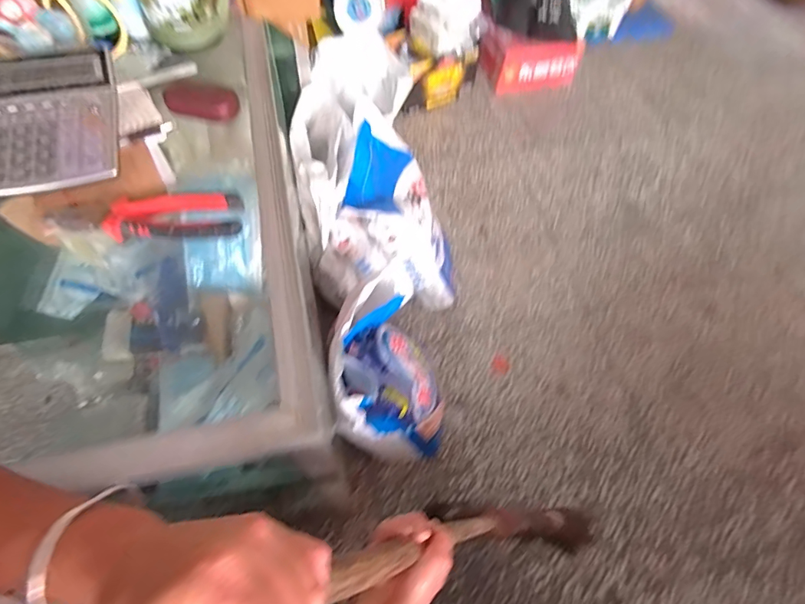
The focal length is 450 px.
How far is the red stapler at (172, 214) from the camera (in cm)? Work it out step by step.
Opposite edges: (102, 220), (242, 212)
True size ≈ 14.6 cm
Size in the image = √((242 - 102)² + (220 - 212)²) = 140 px
Depth = focal length × true size / size in the image = 450 × 14.6 / 140 = 46.9 cm
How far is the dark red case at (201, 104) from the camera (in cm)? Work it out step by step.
Opposite edges: (162, 94), (240, 107)
True size ≈ 9.5 cm
Size in the image = √((240 - 162)² + (107 - 94)²) = 79 px
Depth = focal length × true size / size in the image = 450 × 9.5 / 79 = 54.1 cm
